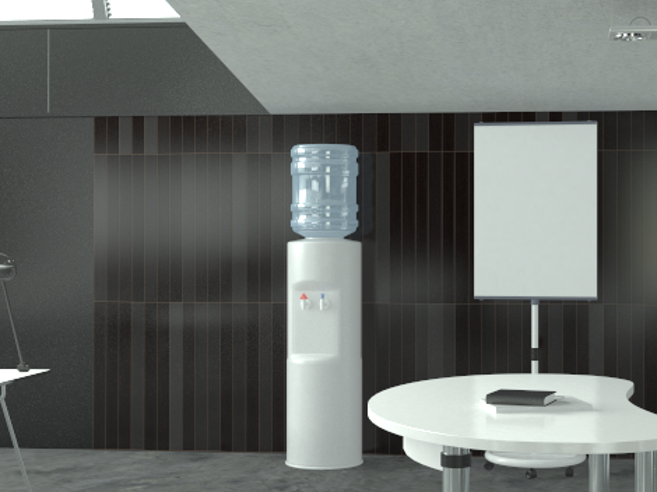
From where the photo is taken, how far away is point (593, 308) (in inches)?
274

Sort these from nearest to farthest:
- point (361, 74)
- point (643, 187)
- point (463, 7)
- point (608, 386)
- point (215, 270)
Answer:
point (608, 386) < point (463, 7) < point (361, 74) < point (643, 187) < point (215, 270)

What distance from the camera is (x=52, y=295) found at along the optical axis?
7.57 metres

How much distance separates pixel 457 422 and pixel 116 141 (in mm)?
4471

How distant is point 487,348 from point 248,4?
2630 millimetres

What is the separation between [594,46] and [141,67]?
2.88 m

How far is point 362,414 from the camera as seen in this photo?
23.7ft

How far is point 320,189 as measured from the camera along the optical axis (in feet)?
22.3

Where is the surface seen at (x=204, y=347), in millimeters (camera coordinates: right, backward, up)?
(-720, -7382, -595)

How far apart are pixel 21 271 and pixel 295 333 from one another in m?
1.84

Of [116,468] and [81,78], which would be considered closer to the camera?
[116,468]

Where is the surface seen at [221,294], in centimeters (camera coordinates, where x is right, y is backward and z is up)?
(-62, -736, -28)

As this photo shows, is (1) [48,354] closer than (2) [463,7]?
No

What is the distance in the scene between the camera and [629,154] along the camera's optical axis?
22.7 ft

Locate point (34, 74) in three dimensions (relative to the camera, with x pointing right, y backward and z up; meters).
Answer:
(-1.74, -7.58, 1.02)

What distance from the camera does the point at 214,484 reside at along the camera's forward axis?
6.43m

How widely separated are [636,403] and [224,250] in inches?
100

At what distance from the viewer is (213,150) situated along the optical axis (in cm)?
737

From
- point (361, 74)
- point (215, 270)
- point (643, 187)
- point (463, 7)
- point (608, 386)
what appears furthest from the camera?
point (215, 270)

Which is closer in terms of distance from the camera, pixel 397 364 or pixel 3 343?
pixel 397 364

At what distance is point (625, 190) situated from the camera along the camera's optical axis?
691 cm

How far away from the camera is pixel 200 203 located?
7.38m

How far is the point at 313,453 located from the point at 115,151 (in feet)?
7.12
